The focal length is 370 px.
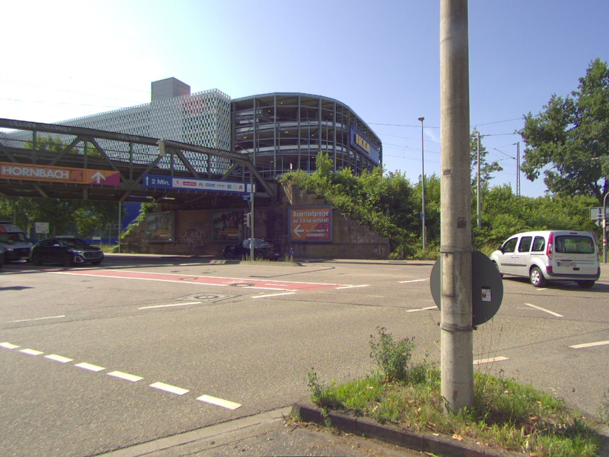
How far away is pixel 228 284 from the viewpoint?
13351mm

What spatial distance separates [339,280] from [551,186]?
155 feet

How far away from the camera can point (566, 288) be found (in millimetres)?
11413

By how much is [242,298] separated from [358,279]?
5.55 m

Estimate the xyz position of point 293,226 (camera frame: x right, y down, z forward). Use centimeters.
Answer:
(-94, -20, 3142)

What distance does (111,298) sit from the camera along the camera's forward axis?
1041 cm

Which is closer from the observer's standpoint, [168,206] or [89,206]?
[168,206]

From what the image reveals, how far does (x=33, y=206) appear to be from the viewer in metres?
48.2

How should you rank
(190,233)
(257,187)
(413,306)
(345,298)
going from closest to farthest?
(413,306), (345,298), (257,187), (190,233)

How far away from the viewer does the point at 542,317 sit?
290 inches

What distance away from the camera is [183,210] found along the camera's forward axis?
3672cm

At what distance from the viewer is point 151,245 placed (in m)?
38.2

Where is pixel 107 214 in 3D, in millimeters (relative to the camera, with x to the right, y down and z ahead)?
(-27979, -1888, 53190)

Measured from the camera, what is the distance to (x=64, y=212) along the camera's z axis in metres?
50.7

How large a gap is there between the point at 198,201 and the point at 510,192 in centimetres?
3864

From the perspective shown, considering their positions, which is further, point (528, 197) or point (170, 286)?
point (528, 197)

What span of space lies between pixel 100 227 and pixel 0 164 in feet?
122

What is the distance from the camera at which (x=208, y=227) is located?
3532cm

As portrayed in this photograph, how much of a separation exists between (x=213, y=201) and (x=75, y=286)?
2233cm

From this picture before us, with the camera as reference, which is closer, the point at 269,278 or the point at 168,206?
the point at 269,278

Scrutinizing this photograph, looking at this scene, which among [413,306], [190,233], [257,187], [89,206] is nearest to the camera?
[413,306]

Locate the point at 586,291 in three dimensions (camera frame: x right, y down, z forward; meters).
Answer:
(8.28, 1.76, 11.02)

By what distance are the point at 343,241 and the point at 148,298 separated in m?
20.7
